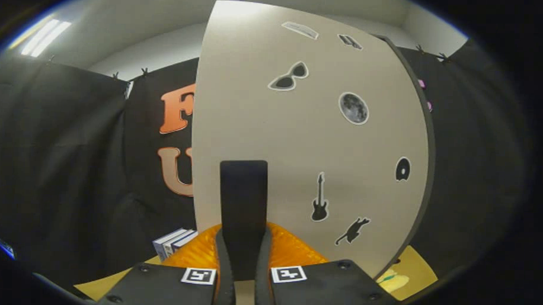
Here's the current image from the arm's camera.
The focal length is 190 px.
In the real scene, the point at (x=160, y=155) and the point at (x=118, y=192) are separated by 39.6cm, point to point.
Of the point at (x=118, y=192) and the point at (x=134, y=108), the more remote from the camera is the point at (x=134, y=108).
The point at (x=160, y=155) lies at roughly 95.8cm from the camera.
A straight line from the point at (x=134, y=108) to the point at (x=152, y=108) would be 17.7cm long.
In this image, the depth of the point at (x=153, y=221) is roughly 92.7cm.
